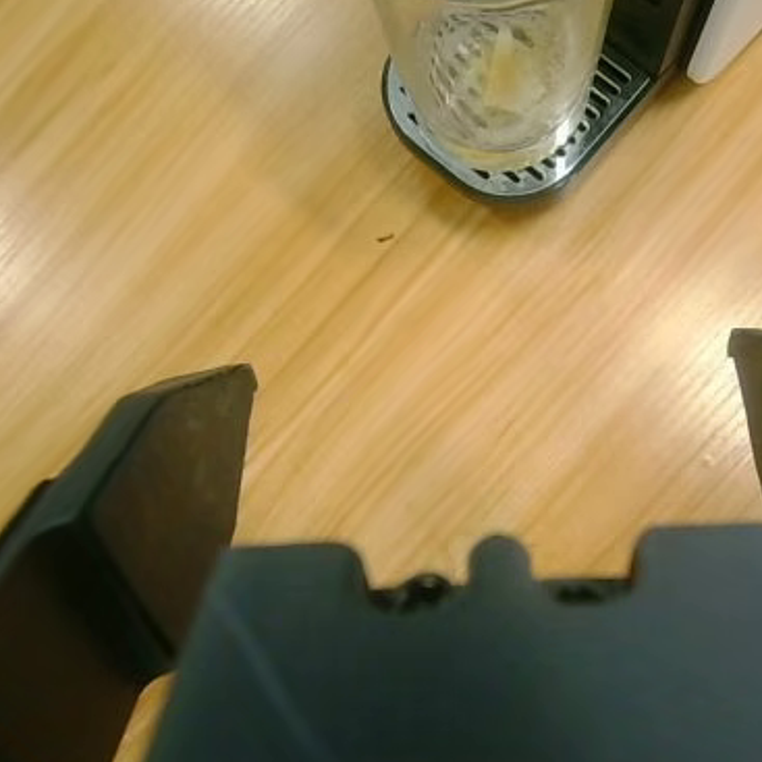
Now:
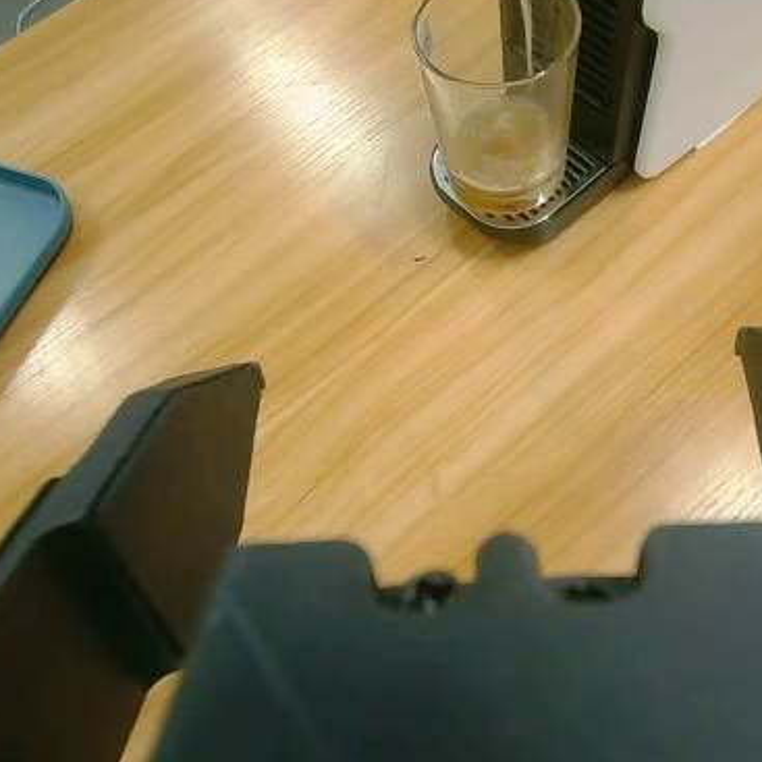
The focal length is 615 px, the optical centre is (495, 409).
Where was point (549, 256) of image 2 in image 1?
[567, 218]
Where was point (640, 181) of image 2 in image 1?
[691, 87]
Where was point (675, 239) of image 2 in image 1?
[746, 177]
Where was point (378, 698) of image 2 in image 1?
on the gripper
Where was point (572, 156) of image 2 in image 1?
[601, 68]
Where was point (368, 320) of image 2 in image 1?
[328, 339]
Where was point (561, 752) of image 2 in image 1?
on the gripper
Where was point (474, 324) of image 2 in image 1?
[476, 333]
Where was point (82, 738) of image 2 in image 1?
on the gripper
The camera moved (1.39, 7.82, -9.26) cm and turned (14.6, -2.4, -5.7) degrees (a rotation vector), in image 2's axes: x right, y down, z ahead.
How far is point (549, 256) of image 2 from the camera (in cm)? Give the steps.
In image 1: (567, 218)
Lens distortion: small
Without the rotation = (567, 218) rotated by (-14.6, 2.4, 5.7) degrees = (600, 389)
Disparity in y = 389 - 256 = 133 px
Pixels from centre = 389 - 409 = -20 px
Depth = (focal length * move down - pixels from centre * move ahead) / disparity = (615 * 7.82 - (-20) * (-9.26)) / 133 = (4809.3 - 185.2) / 133 = 4624.1 / 133 = 34.8 cm
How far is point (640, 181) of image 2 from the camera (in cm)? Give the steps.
In image 1: (691, 87)
Lens distortion: small
Without the rotation = (691, 87) rotated by (-14.6, 2.4, 5.7) degrees = (723, 283)
Disparity in y = 283 - 181 = 102 px
Pixels from centre = 283 - 409 = -126 px
Depth = (focal length * move down - pixels from centre * move ahead) / disparity = (615 * 7.82 - (-126) * (-9.26)) / 102 = (4809.3 - 1166.76) / 102 = 3642.54 / 102 = 35.7 cm
